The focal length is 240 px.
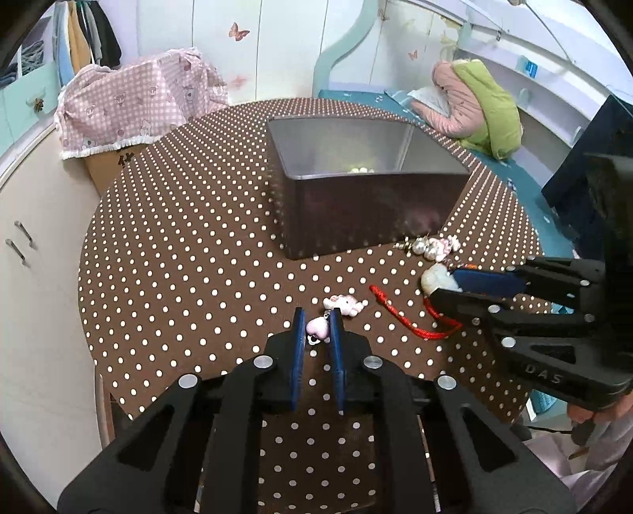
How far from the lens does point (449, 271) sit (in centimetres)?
17.3

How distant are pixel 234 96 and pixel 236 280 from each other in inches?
61.78

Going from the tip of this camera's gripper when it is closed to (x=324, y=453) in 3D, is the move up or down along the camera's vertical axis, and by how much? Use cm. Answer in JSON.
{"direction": "down", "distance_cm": 6.9}

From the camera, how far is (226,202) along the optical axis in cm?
20.6

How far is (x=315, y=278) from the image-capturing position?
16.5 cm

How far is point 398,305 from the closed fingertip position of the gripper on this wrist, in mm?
62

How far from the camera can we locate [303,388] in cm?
11.9

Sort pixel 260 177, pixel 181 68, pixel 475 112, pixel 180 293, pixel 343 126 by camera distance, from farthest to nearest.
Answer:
pixel 475 112 > pixel 181 68 > pixel 260 177 > pixel 343 126 > pixel 180 293

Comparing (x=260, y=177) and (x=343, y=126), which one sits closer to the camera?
(x=343, y=126)

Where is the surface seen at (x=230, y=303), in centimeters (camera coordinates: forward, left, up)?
(14.7, 5.5, -3.1)

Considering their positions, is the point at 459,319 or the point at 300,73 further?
the point at 300,73

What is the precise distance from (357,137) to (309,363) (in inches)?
7.65

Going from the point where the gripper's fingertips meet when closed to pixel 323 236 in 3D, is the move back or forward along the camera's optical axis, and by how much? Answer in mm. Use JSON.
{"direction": "forward", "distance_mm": 29}

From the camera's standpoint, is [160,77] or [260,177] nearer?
[260,177]

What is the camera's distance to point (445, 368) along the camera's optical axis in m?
0.129

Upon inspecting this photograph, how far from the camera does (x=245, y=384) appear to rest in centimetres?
6.7

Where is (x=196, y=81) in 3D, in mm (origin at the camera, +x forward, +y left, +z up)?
(840, 578, 837)

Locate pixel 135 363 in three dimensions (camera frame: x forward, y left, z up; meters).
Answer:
(0.110, 0.114, -0.068)

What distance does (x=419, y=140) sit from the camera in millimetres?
202

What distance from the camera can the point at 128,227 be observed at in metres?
0.178

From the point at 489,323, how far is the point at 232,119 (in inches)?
16.26

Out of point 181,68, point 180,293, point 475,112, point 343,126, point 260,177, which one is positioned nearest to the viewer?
point 180,293

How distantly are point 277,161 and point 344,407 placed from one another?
0.135 meters

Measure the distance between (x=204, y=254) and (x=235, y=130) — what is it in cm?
22.9

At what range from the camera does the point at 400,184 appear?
14.1cm

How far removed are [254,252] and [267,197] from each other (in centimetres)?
6.4

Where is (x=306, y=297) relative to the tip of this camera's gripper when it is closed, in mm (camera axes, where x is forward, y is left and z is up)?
(25, 6, 8)
